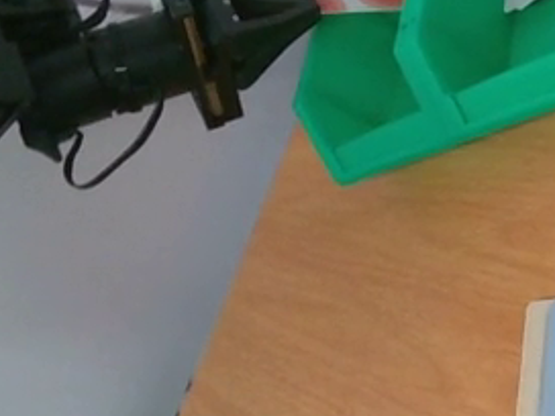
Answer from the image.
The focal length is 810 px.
Please tell me the depth of point [21, 341] as seen from the camera. Answer in cm. Answer: 72.8 centimeters
Please tell me the depth of point [147, 359] as seen from the camera. Answer in cm. Answer: 78.0 centimeters
Please tell me the depth of point [464, 131] as seen from the camera. Answer in cm. Answer: 47.0 centimeters
Please tell me the depth of point [392, 372] as seen from the camera. Answer in cm. Answer: 49.2 centimeters
Please tell me the depth of point [47, 368] as seen from the camera. Answer in cm. Answer: 74.2 centimeters
